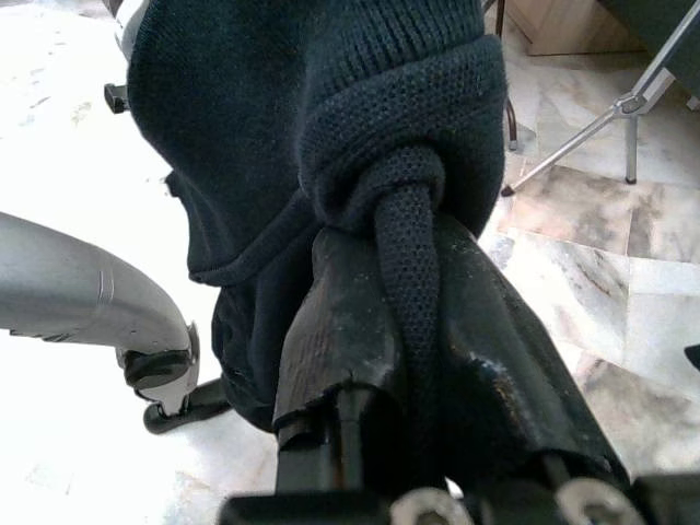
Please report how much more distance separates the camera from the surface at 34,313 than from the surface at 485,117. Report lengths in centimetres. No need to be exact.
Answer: About 26 cm.
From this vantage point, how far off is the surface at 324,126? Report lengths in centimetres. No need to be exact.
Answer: Roughly 6 cm from the viewpoint.
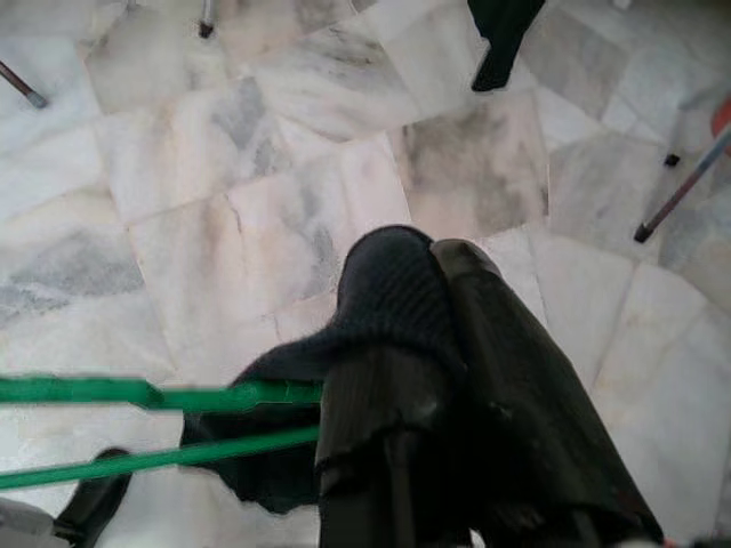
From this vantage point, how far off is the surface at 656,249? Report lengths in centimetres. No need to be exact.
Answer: Roughly 93 cm from the viewpoint.
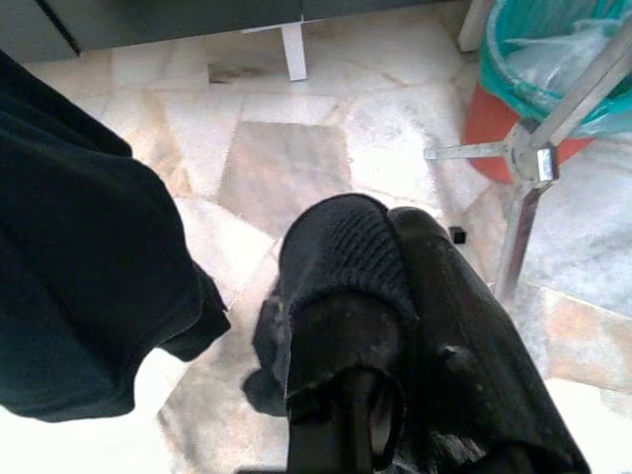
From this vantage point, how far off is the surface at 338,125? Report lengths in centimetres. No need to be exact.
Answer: Roughly 80 cm from the viewpoint.
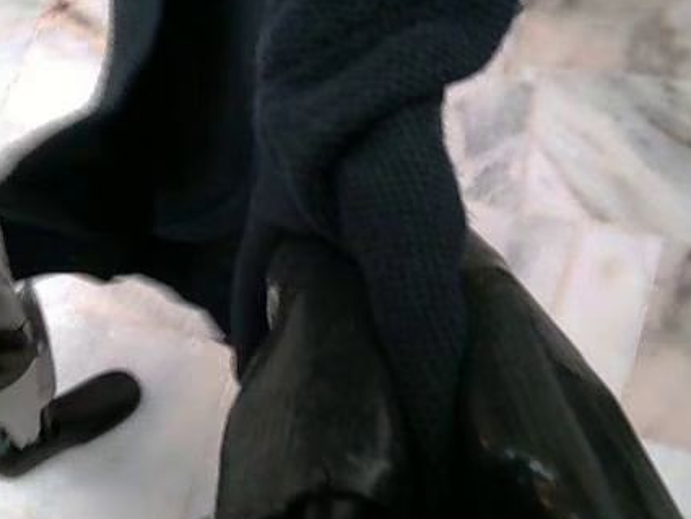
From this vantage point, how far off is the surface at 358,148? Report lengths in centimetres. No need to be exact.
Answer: Roughly 6 cm from the viewpoint.
